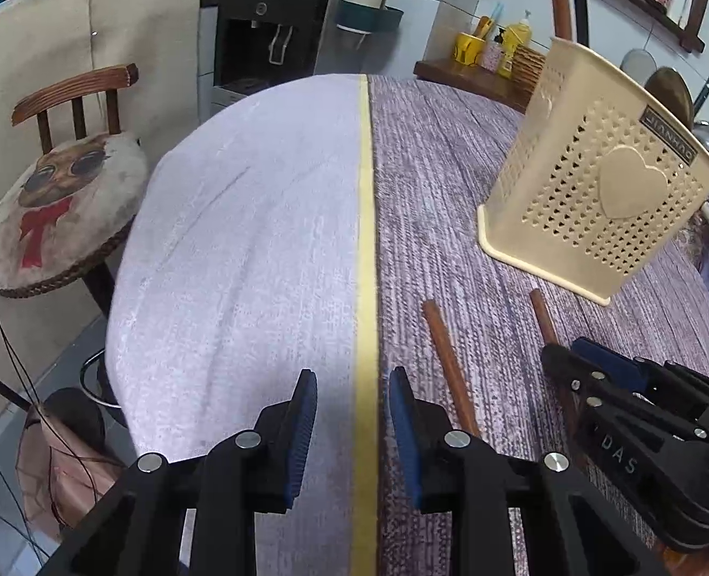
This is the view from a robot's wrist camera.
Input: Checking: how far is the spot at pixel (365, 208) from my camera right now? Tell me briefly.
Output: Close to 218 mm.
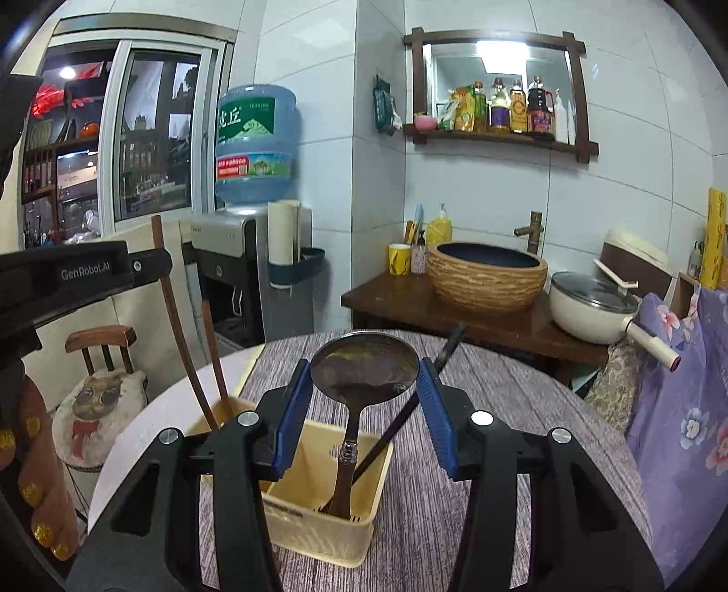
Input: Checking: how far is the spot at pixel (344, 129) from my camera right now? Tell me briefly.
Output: Close to 733 mm.
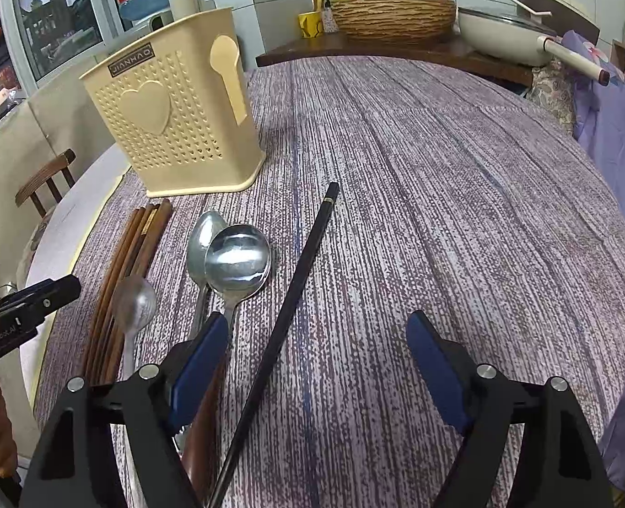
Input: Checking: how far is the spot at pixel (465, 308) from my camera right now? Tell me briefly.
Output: Close to 138 mm.
